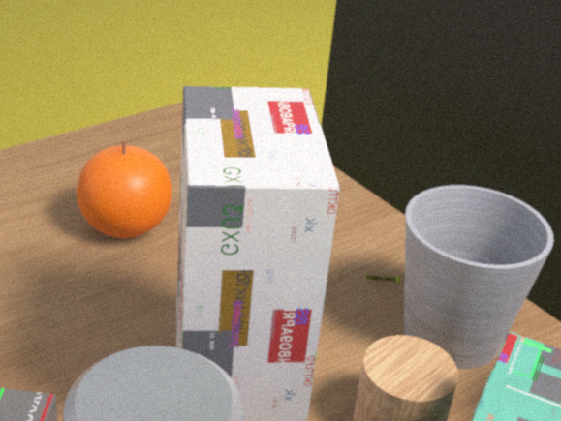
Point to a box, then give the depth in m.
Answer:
(256, 252), 0.399 m

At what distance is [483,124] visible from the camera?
77.5cm

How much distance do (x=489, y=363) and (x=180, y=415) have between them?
0.273 m

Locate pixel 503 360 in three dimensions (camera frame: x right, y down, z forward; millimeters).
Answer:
(102, 68, 424)

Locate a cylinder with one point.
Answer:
(404, 398)

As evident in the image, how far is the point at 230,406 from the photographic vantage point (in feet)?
1.107

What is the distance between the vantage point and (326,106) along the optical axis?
936 mm

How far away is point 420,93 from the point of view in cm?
82.4

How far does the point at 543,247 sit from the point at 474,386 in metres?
0.089

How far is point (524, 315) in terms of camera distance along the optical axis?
0.593 m

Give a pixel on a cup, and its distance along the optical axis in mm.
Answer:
(466, 289), 503 mm

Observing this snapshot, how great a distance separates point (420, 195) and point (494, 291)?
0.076 meters

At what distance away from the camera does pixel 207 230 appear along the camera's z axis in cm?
38.9

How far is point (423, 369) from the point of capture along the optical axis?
1.570ft

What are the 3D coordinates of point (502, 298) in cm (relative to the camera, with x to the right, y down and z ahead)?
(12.1, 4.8, 50.8)

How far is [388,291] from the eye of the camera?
0.602 meters
